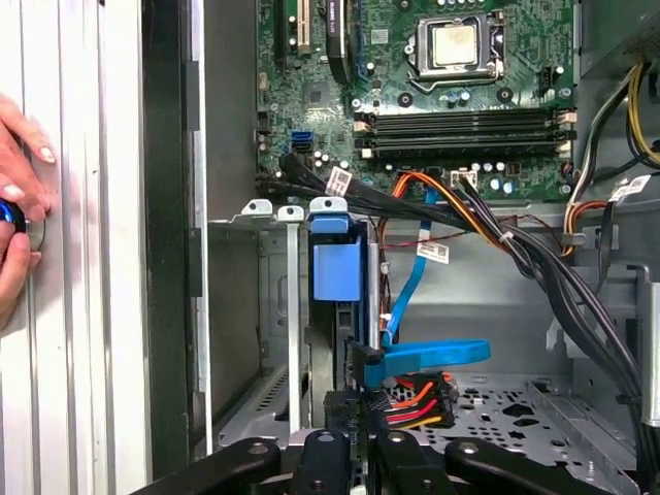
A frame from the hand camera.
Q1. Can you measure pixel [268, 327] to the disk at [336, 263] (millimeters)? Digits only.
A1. 182

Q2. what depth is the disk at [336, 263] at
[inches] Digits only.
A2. 7.5

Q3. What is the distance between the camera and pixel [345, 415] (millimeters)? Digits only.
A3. 156

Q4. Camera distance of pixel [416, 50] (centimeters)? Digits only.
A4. 31.7

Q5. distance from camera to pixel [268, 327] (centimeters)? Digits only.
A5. 35.4

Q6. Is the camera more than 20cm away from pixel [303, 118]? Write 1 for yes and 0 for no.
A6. 1

